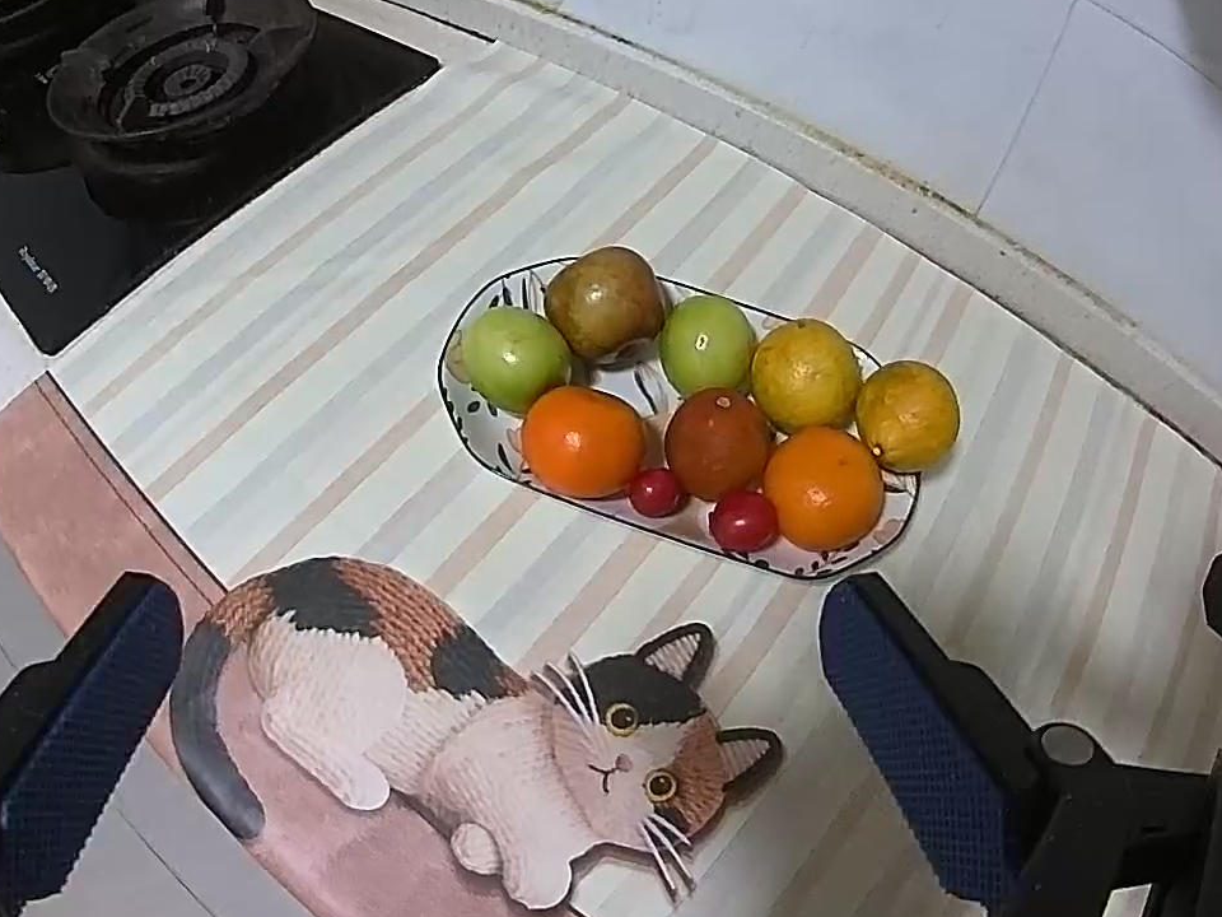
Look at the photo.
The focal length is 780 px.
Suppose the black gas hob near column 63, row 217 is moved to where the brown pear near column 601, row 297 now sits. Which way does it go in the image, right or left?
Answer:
Right.
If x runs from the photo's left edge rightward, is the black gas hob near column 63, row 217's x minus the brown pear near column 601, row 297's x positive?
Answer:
No.
